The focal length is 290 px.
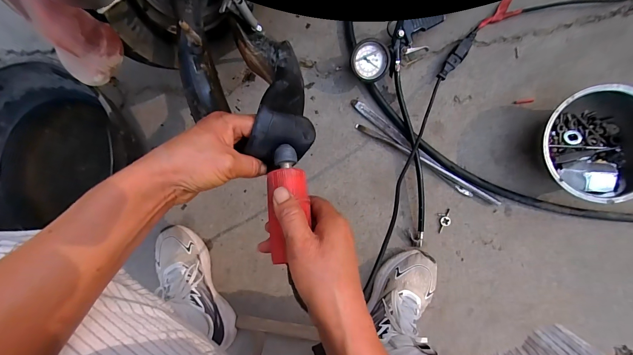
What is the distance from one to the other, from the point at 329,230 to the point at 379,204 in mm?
345

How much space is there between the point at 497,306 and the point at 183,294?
0.588m

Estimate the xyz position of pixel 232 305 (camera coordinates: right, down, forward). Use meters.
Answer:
(-0.175, 0.269, 0.604)

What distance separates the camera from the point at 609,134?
49.9 centimetres

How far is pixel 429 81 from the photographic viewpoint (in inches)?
22.09

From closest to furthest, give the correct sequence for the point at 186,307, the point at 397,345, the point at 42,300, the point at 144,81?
the point at 42,300 < the point at 397,345 < the point at 186,307 < the point at 144,81

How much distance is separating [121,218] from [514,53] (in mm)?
664

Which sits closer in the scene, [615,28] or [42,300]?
[42,300]

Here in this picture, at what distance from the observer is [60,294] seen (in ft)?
0.687

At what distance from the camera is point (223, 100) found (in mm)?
382

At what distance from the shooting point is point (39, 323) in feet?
0.669

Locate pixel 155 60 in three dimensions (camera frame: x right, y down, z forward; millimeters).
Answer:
(-233, -170, 418)

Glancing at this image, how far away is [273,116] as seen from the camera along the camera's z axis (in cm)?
28.3

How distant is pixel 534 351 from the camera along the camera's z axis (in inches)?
14.20

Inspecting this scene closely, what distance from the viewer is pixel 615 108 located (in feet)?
1.576

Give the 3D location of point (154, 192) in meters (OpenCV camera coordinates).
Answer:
(-0.135, 0.012, 0.240)

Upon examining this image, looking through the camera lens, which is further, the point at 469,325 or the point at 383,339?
the point at 469,325

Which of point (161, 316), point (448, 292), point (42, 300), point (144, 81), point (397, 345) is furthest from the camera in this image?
point (144, 81)

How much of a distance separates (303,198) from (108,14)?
12.12 inches

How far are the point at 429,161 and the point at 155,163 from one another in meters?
0.472

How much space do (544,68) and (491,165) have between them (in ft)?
0.655

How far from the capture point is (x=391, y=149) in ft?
1.883

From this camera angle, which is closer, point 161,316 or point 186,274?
point 161,316
